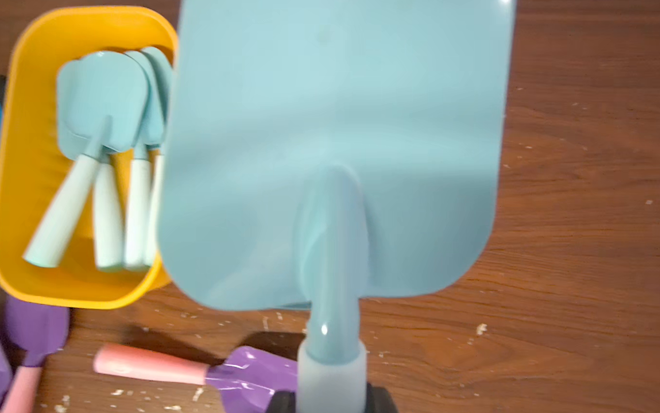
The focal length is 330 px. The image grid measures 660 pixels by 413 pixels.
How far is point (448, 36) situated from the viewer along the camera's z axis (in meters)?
0.069

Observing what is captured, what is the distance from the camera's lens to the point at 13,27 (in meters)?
0.389

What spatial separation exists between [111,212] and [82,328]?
5.30 inches

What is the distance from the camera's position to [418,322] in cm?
30.1

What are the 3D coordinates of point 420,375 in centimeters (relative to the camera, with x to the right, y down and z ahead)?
(8.3, 14.5, 29.5)

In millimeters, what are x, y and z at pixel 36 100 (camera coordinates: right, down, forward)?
(-282, -94, 306)

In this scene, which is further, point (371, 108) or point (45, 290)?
point (45, 290)

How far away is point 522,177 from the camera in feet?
1.023

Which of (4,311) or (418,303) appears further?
(4,311)

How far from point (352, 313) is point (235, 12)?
6.5 cm

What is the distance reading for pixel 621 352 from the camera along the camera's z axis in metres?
0.287

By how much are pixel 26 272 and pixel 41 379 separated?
117 mm

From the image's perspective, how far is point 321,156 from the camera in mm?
69

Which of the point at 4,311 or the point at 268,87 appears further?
the point at 4,311

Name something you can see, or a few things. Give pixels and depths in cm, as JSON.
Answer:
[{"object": "aqua shovel", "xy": [334, 132], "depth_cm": 6.9}]

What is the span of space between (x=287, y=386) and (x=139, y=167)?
0.784ft

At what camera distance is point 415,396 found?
0.292 metres

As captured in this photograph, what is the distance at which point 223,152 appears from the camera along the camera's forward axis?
0.232 feet
